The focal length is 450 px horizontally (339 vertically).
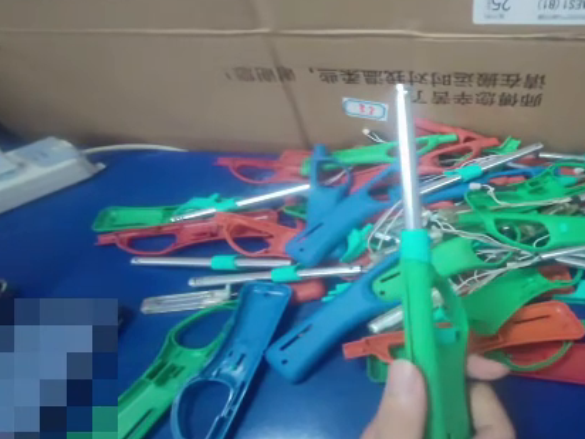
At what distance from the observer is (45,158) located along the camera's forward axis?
0.54 meters

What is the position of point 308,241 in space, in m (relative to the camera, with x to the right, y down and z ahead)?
(0.013, 0.022, 0.357)

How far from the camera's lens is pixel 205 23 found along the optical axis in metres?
0.40

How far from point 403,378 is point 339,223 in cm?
18.5

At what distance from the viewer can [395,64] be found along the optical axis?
1.215 feet

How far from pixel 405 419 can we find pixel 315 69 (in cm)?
35.8

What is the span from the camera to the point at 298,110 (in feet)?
1.50

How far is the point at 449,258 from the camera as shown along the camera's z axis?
32.1cm

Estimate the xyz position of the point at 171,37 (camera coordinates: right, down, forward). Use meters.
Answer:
(-0.099, -0.207, 0.426)

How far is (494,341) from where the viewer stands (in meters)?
0.27

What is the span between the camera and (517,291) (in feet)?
0.96

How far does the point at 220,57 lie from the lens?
428 mm

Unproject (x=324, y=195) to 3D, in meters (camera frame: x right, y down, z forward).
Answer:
(0.028, -0.027, 0.391)

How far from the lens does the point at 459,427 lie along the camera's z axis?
0.20 meters

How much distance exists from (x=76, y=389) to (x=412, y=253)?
0.32m
